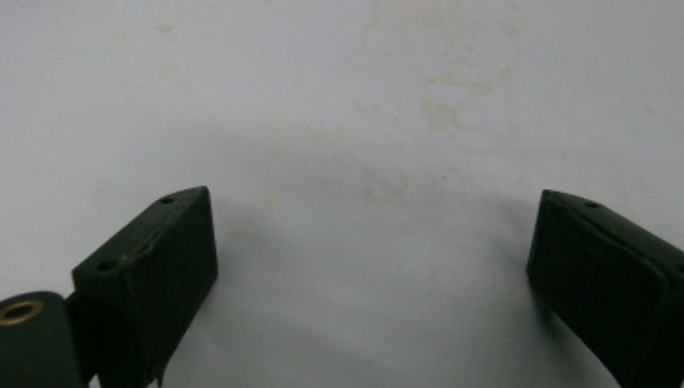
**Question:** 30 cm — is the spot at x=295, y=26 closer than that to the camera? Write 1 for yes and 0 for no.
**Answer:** 1

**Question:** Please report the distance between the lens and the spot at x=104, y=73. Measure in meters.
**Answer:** Around 0.134 m.

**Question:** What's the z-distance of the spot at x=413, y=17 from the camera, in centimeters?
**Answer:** Around 14.9 cm.

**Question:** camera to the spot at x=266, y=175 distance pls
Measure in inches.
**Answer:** Approximately 4.6 in.

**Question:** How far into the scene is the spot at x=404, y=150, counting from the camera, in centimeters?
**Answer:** It's about 12.3 cm away.

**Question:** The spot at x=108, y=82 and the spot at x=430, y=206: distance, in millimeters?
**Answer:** 113 mm or so.

